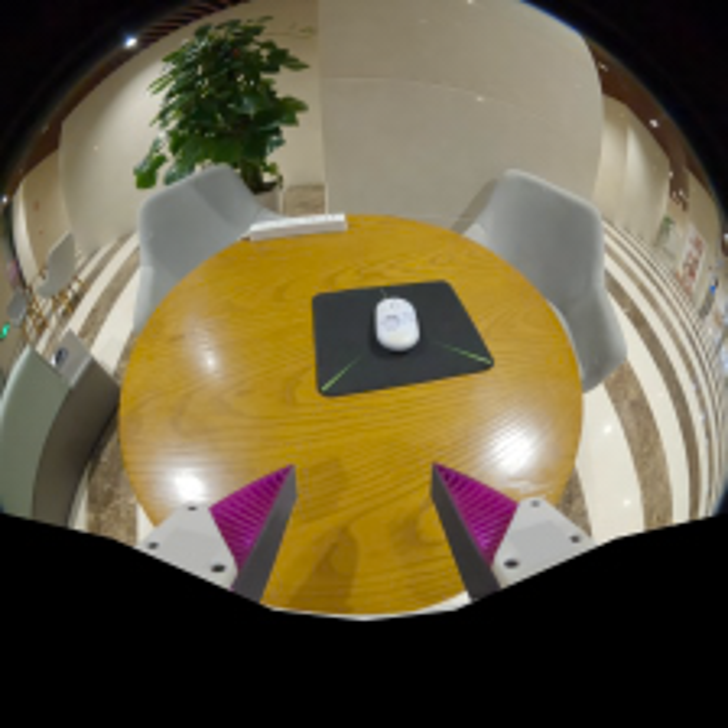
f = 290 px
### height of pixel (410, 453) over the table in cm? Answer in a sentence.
Its height is 0.0 cm.

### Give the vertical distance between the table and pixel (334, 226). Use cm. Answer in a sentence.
Its height is 1.6 cm.

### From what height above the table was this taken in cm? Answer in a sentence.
It's 30.6 cm up.

